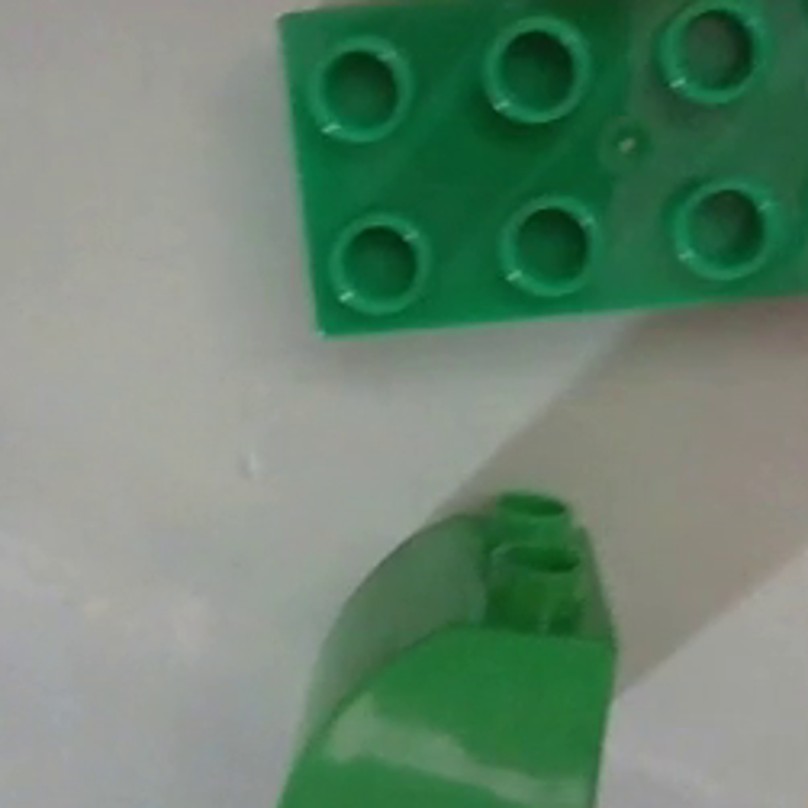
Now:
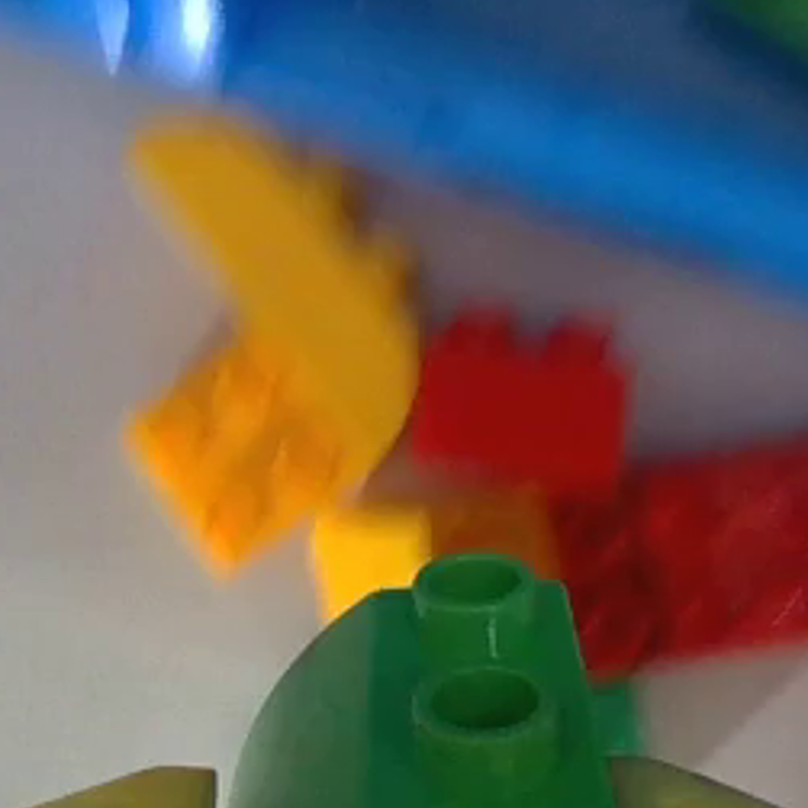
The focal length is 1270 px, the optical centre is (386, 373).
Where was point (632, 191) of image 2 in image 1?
out of view
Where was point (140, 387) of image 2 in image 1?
out of view
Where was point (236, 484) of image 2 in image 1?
out of view
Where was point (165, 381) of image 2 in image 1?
out of view
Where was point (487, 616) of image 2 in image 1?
on the gripper
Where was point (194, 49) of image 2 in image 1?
out of view
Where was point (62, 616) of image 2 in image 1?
out of view
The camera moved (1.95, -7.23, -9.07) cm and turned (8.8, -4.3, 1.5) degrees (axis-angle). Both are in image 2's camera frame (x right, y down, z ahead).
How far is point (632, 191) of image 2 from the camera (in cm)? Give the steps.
Same point in image 1: out of view, so can't triangulate
Depth by eye ≈ 16.6 cm
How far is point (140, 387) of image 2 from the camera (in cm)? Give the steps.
Same point in image 1: out of view, so can't triangulate
Depth by eye ≈ 23.1 cm
